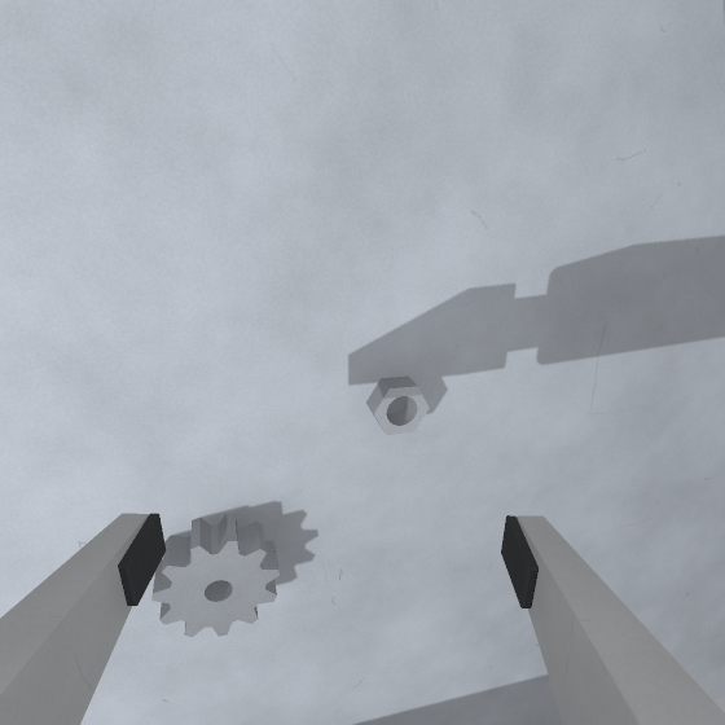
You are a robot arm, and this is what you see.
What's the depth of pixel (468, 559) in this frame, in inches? ~9.1 in.
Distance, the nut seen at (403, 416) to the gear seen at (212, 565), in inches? ~3.5 in.
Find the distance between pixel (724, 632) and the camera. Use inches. ~13.1 in.
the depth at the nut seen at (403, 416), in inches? ~7.3 in.
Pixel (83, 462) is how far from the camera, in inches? ~6.3 in.
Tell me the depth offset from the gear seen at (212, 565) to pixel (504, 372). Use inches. ~1.1 in.
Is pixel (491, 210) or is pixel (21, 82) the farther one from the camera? Pixel (491, 210).
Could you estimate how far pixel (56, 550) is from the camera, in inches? ~6.6 in.
